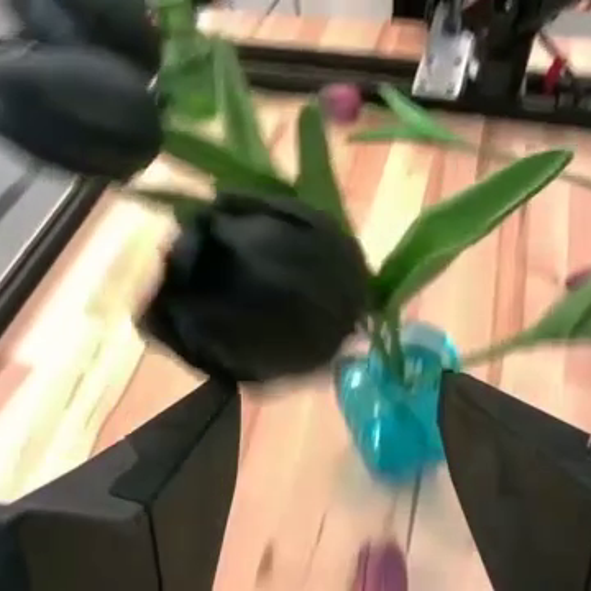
**Should the end effector go left or right so it's aligned with the black tulips seen at (248,296)?**
left

**Tell me whether the black tulips seen at (248,296) is above or below the gripper axis in the wrist view, and how far. Use inches. Just the number. Count up as positive.**
0.8

